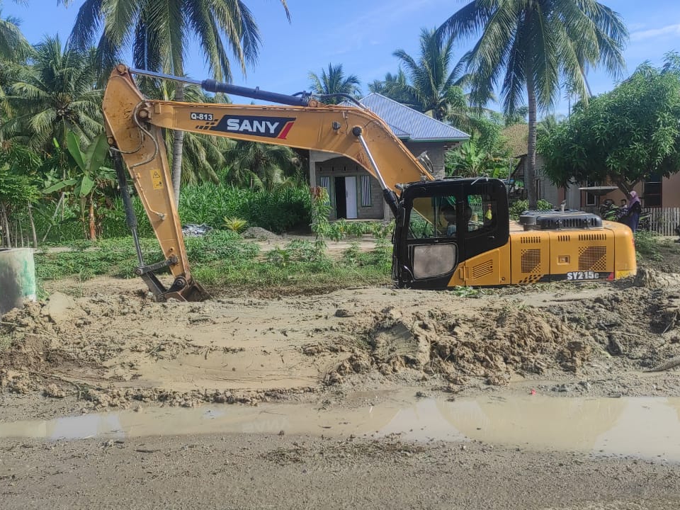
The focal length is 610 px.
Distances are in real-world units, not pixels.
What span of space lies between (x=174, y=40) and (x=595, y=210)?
1399cm

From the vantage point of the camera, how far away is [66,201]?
2106cm

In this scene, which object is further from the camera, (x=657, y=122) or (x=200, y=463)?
(x=657, y=122)

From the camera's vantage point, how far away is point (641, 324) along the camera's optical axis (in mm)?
6418

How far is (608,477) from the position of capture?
371cm

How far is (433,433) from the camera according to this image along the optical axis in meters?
4.58

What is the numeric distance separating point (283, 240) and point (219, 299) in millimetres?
12037

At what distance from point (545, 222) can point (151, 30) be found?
15643 millimetres

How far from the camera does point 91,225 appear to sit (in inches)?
818

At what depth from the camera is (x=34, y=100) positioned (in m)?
29.4

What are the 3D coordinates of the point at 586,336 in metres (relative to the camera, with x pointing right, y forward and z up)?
(2.55, 6.19, -0.84)

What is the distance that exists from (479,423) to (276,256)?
31.2 feet

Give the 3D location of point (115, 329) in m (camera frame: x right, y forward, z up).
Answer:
(-2.53, 7.11, -0.85)

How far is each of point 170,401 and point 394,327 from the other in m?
2.23

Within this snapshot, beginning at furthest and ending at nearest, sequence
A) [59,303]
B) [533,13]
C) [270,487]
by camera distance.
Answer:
[533,13] > [59,303] > [270,487]

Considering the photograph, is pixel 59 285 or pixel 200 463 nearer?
pixel 200 463

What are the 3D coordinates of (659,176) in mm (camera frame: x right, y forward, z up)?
(11046, 20510, 2729)

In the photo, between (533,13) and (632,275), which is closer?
(632,275)

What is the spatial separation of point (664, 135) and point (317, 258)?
10.9 meters

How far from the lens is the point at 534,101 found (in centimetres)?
2138

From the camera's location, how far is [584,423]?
466 cm

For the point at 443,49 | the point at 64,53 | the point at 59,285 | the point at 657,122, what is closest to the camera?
the point at 59,285

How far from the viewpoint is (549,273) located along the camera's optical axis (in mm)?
8053
